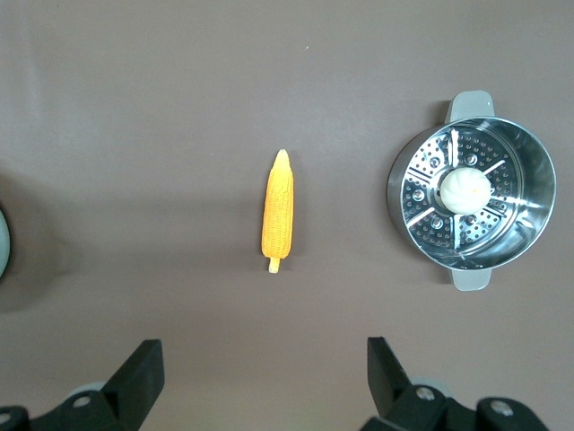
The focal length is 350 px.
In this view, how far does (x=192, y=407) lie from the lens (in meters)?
0.662

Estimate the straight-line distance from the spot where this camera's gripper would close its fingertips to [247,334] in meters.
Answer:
0.505

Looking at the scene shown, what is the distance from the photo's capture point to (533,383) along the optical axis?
656mm

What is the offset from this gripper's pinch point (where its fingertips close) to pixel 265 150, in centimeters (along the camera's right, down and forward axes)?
(-2.9, -17.3, 42.7)

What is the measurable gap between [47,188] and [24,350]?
31.2 centimetres

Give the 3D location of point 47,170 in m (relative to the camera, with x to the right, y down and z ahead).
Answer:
(-0.418, -0.081, 0.594)

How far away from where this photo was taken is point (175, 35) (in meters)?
0.560

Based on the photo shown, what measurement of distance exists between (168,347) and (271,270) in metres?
0.249

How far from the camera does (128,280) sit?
624 mm

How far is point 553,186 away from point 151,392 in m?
0.617

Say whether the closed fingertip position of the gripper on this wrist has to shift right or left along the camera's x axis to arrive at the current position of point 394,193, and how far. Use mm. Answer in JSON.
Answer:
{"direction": "right", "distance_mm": 180}

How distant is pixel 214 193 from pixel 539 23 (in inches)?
23.57

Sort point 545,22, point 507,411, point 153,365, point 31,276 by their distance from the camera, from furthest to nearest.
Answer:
point 31,276, point 545,22, point 153,365, point 507,411

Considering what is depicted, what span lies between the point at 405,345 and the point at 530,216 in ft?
1.017

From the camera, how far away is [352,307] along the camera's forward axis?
0.633 m

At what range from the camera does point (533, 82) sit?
0.570 meters

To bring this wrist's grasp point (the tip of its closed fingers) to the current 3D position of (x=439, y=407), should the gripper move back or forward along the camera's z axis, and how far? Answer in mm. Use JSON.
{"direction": "back", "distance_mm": 65}

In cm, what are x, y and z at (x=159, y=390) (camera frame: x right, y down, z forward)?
(-5.8, 7.8, 15.4)

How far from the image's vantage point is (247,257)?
2.029 feet

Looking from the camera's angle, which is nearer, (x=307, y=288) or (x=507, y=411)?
(x=507, y=411)

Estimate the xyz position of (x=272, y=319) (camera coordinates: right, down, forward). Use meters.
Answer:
(-0.031, 0.187, 0.636)

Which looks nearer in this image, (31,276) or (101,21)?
(101,21)

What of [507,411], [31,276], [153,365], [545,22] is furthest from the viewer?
[31,276]

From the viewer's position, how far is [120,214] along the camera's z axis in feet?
1.987

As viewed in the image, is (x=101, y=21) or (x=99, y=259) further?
(x=99, y=259)

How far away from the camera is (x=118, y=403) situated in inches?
4.44

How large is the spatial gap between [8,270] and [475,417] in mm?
766
